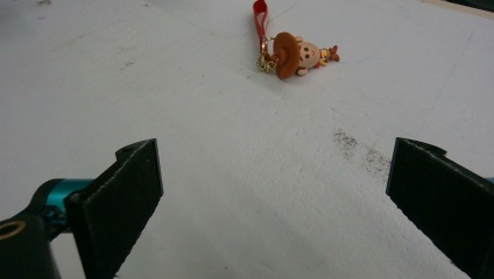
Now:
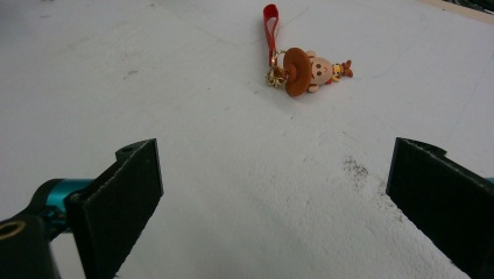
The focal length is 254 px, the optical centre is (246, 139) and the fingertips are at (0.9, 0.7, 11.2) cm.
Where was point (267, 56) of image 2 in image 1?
[258, 45]
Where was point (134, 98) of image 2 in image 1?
[131, 86]
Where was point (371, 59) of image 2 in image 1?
[356, 45]
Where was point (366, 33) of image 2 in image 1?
[351, 23]
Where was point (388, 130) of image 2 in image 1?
[374, 106]
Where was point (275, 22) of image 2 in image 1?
[264, 15]
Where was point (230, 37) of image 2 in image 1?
[221, 31]
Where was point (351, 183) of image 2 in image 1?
[341, 152]
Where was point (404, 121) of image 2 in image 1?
[389, 97]
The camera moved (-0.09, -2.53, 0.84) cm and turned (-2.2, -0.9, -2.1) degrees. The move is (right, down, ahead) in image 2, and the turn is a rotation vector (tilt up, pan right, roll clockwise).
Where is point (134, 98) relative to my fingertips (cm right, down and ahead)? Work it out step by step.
In image 1: (131, 86)
Lens distortion: small
With the camera's turn undone = (131, 86) rotated by (2.2, 0.9, 2.1) degrees = (137, 72)
Disparity in y = 72 - 98 = -26 px
Pixels from centre = 72 - 139 = -67 px
Depth = (focal length · move down - pixels from centre · move ahead) / disparity = (254 · (-2.53) - (-67) · 0.84) / (-26) = (-642.62 - (-56.28)) / (-26) = -586.34 / (-26) = 22.6 cm
Right of the camera = (x - centre x) · depth / focal length = (134 - 246) · 22.6 / 254 = -10.0 cm
Down from the camera = (y - centre y) · depth / focal length = (98 - 139) · 22.6 / 254 = -3.6 cm
From the fingertips = (right, down, depth) - fingertips = (-10.0, -3.6, 22.6) - (0.9, 0.7, 11.2) = (-10.9, -4.3, 11.4) cm
Between the fingers? no
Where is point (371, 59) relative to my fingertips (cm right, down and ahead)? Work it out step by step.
In image 1: (356, 45)
Lens distortion: small
With the camera's turn undone = (356, 45) rotated by (2.2, 0.9, 2.1) degrees = (366, 37)
Disparity in y = 37 - 59 = -22 px
Pixels from centre = 37 - 139 = -102 px
Depth = (focal length · move down - pixels from centre · move ahead) / disparity = (254 · (-2.53) - (-102) · 0.84) / (-22) = (-642.62 - (-85.68)) / (-22) = -556.94 / (-22) = 25.3 cm
Right of the camera = (x - centre x) · depth / focal length = (371 - 246) · 25.3 / 254 = 12.5 cm
Down from the camera = (y - centre y) · depth / focal length = (59 - 139) · 25.3 / 254 = -8.0 cm
From the fingertips = (right, down, depth) - fingertips = (12.5, -8.0, 25.3) - (0.9, 0.7, 11.2) = (11.6, -8.7, 14.1) cm
Between the fingers? no
